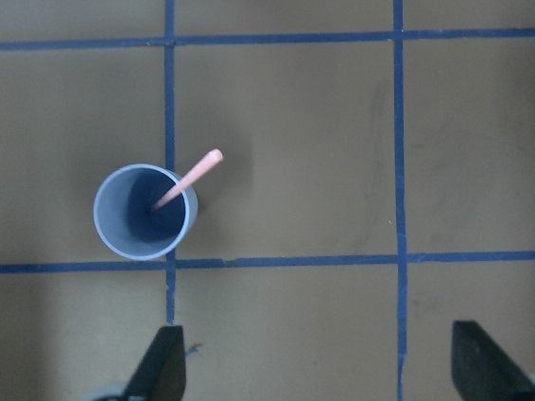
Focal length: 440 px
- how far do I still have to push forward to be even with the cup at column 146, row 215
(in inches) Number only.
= 12.0
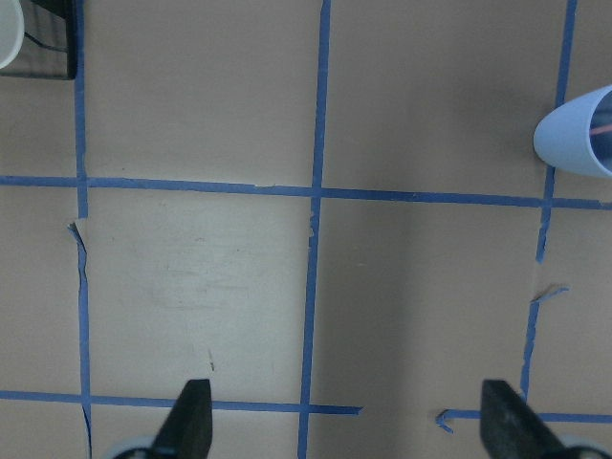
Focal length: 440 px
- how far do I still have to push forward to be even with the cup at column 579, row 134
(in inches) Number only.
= 8.4
